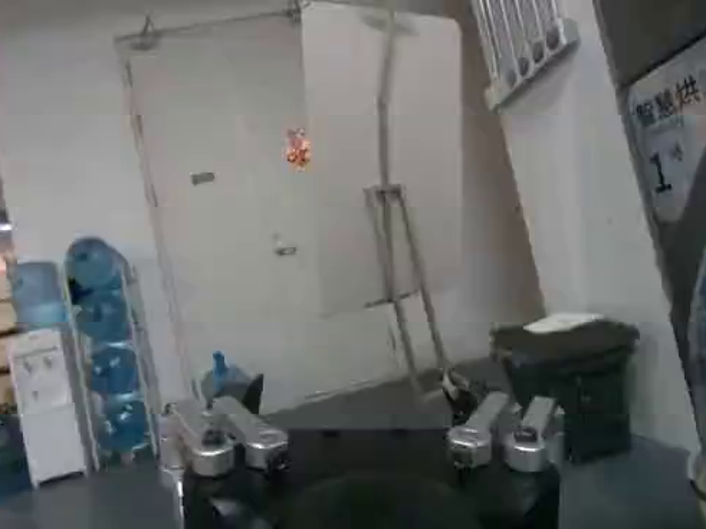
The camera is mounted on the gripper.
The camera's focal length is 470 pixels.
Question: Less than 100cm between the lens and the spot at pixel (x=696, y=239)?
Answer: Yes

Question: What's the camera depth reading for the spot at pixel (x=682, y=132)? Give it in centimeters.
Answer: 41.7

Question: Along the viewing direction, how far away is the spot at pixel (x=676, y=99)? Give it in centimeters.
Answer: 41.7

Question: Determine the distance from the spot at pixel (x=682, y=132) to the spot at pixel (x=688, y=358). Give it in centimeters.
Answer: 20.9

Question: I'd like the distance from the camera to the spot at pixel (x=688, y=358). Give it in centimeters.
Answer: 45.4

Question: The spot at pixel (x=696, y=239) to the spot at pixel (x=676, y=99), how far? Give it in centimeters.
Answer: 12.2

